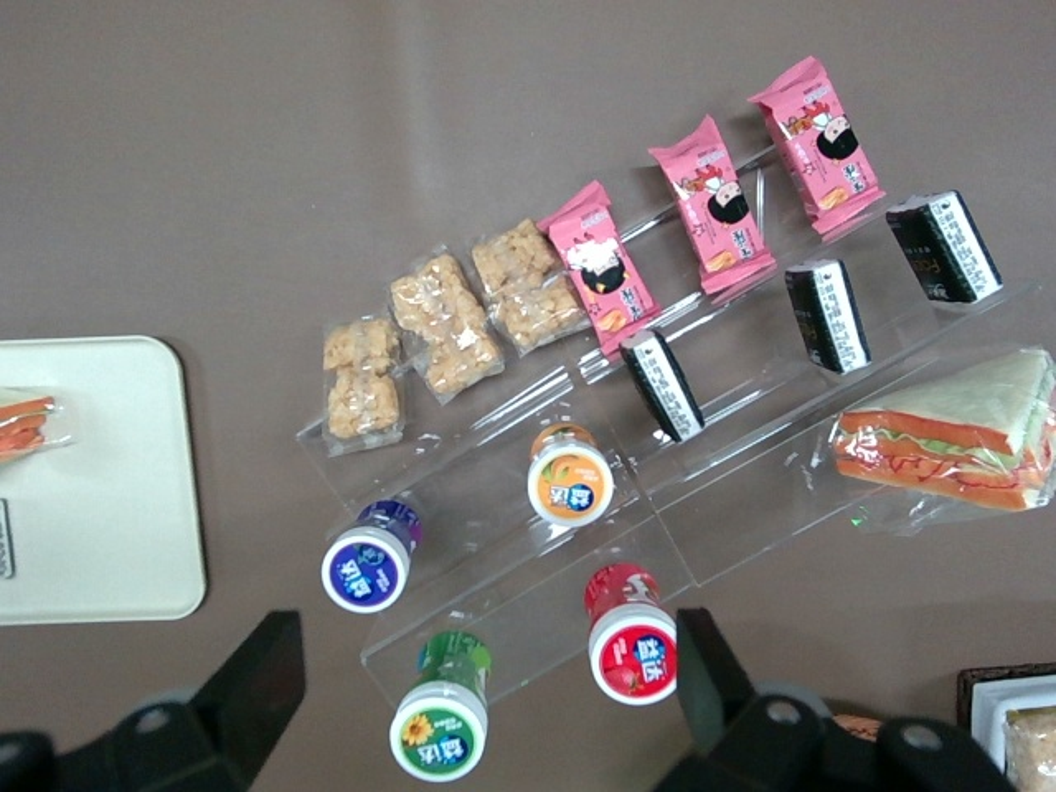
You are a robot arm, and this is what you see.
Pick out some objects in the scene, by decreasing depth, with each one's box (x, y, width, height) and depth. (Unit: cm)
white tray: [0, 337, 206, 287]; 59.1 cm
white tray: [970, 675, 86, 96]; 58.2 cm
clear plastic tray: [657, 287, 387, 299]; 57.8 cm
clear plastic tray: [299, 150, 737, 553]; 56.7 cm
wrapped sandwich: [0, 388, 56, 76]; 55.1 cm
pink snack packet: [538, 182, 122, 176]; 49.5 cm
pink snack packet: [648, 116, 128, 179]; 49.0 cm
pink snack packet: [749, 56, 137, 180]; 47.5 cm
blue-labeled white bottle: [320, 500, 102, 114]; 41.5 cm
wrapped sandwich: [832, 348, 224, 162]; 33.0 cm

